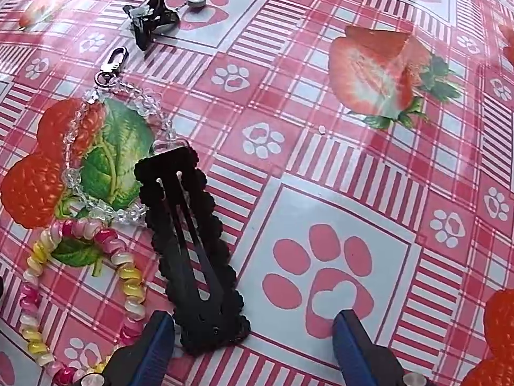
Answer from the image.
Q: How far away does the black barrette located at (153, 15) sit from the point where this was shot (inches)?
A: The depth is 5.8 inches.
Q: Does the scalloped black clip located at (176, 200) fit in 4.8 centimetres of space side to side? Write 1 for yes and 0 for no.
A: 1
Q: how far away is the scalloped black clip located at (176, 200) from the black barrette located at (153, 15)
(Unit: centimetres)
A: Roughly 11.5 centimetres in a straight line.
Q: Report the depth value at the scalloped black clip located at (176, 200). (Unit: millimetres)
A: The camera is 130 millimetres from the scalloped black clip located at (176, 200).
